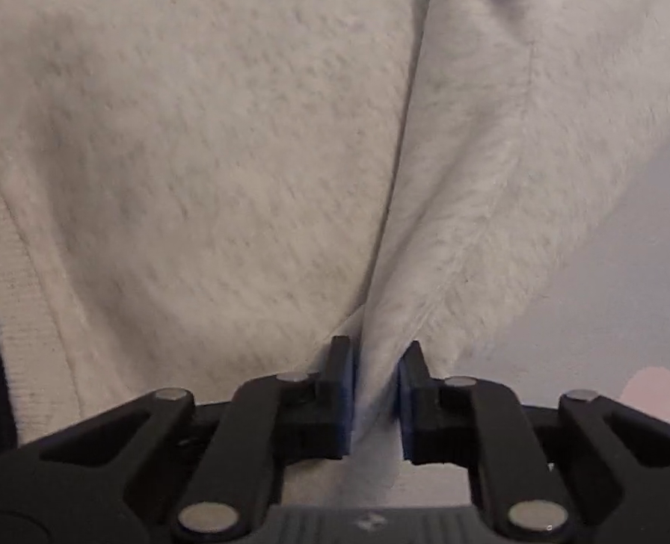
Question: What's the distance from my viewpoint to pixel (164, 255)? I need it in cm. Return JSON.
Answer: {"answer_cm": 15.6}

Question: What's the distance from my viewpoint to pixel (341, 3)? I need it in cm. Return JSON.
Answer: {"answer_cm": 20.0}

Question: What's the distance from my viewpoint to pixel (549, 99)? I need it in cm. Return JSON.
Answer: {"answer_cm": 19.4}

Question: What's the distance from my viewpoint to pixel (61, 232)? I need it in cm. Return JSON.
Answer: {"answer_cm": 14.4}

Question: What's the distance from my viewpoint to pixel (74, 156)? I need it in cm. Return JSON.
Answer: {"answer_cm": 14.8}

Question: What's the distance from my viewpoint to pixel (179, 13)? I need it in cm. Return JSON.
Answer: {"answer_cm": 16.9}

